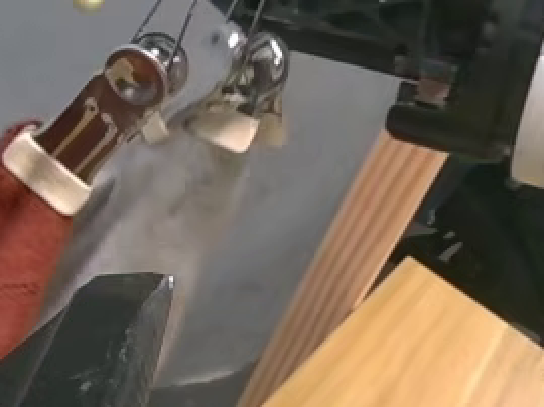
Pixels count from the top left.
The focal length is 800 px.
From where the picture was taken, the point at x=490, y=49 is about 7.5 in away.
The point at x=520, y=138 lies at roughly 7.6 in from the camera.
The camera is separated from the point at x=418, y=123 by 8.1 in.
Of the point at x=329, y=303 and the point at x=536, y=176, the camera is farther from the point at x=329, y=303.
Measured from the camera, the point at x=484, y=101 is 7.7 in away.
In this image, the depth of the point at x=536, y=156 is roughly 7.6 in.
In the real scene, the point at x=536, y=176 and the point at x=329, y=303 are separated by 17.5 in, point to point.
